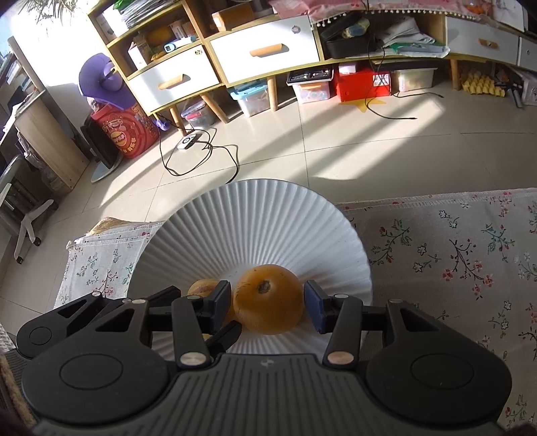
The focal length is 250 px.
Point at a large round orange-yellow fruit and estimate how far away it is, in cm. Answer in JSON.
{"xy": [269, 294], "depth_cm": 14.1}
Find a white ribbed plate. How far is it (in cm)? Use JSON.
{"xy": [239, 226], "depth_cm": 23.1}
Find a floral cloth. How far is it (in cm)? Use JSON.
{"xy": [459, 256], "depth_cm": 17.0}
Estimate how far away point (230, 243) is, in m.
0.231
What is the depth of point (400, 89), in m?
0.818
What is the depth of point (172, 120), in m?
1.042
